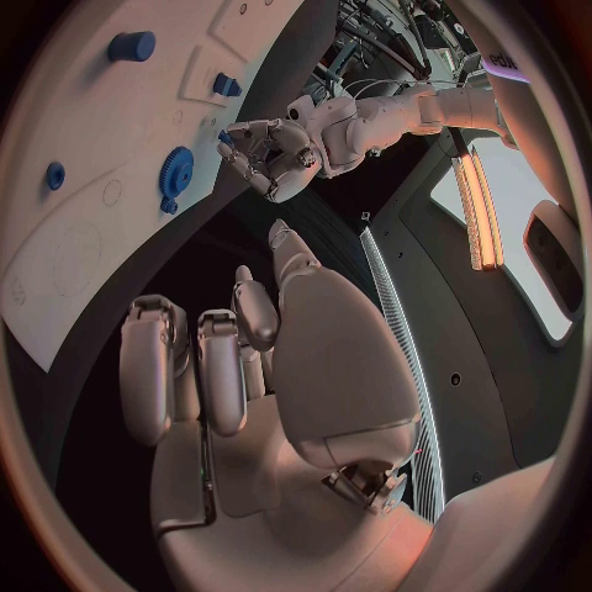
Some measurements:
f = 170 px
1. What's the z-distance of pixel (350, 216) from the camera (metres)? Answer in a sentence.
Pixel (350, 216) lies at roughly 2.83 metres from the camera.
2. What depth does the camera see pixel (419, 183) at (metres)? Answer in a sentence.
Pixel (419, 183) appears at a camera distance of 2.03 metres.
3. How far are pixel (326, 188) and pixel (419, 183) from each other (metres)? Answer in a sentence.
Going straight from pixel (326, 188) to pixel (419, 183) covers 1.64 metres.
4. Hey, which is nearer the camera, pixel (201, 156) or pixel (186, 170)? Answer in a sentence.
Weighing pixel (201, 156) against pixel (186, 170) for camera distance, the nearer is pixel (186, 170).
5. Taking depth into account, what's the distance between pixel (403, 176) and pixel (379, 197) (metres)? Answer in a sentence.
Pixel (379, 197) lies at a distance from pixel (403, 176) of about 0.63 metres.
6. I want to know how far pixel (403, 176) is from the camera. I need it in metres. Answer in a sentence.
The distance between the lens and pixel (403, 176) is 2.39 metres.
